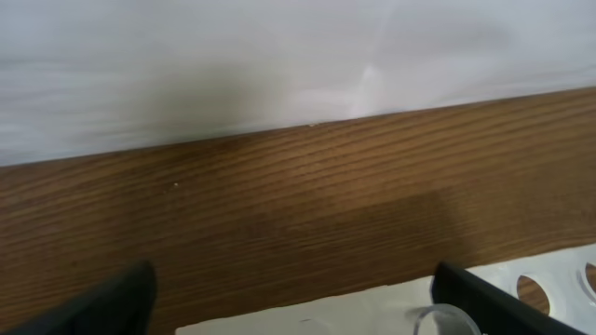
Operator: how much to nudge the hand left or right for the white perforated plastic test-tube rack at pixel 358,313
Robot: right: 4.1 centimeters
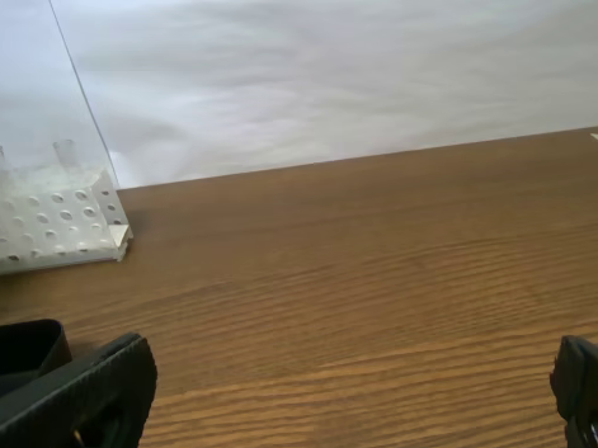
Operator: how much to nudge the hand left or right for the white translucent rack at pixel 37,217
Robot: left: 33.4 centimeters
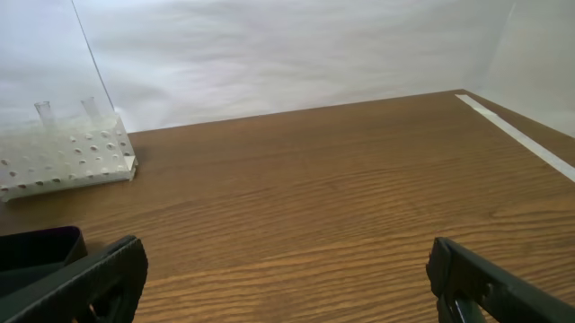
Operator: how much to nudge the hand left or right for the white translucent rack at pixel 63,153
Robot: left: 33.4 centimeters
